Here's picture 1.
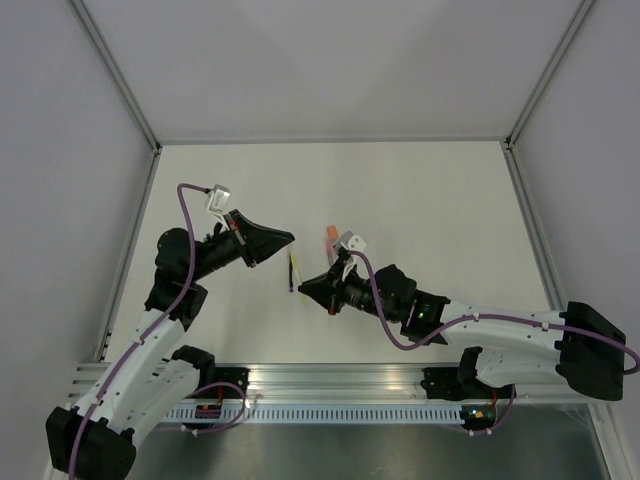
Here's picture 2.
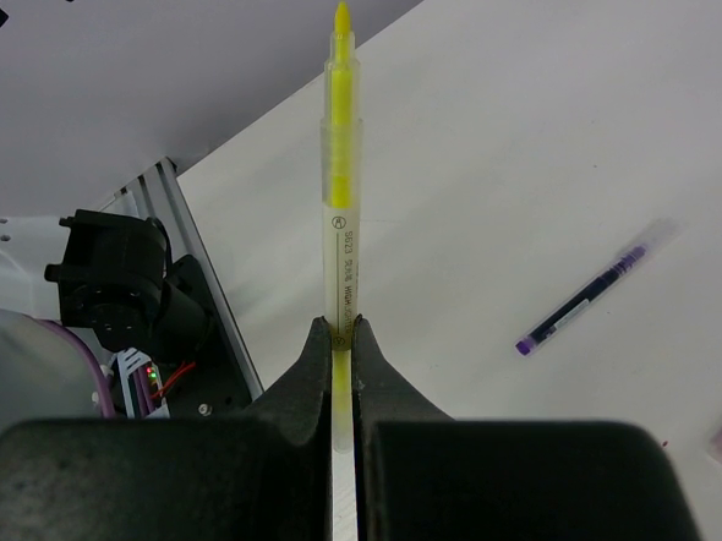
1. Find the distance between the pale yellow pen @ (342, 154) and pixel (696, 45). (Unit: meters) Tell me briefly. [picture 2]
About 0.456m apart.
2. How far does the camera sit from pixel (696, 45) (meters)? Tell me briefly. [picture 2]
Roughly 0.416m.
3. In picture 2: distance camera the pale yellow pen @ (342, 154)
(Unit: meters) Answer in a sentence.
That's 0.112m.
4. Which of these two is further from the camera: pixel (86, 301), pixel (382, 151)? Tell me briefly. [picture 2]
pixel (382, 151)
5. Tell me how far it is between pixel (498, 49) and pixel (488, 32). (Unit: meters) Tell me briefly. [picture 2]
About 0.038m, straight-line.
